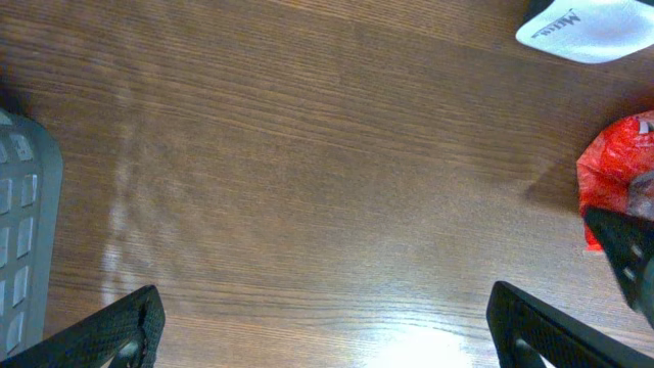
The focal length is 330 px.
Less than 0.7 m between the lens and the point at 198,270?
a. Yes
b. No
a.

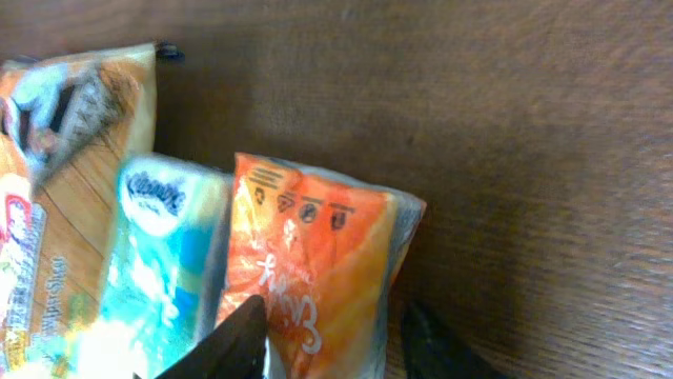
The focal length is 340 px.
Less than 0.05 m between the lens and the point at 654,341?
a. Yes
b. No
b.

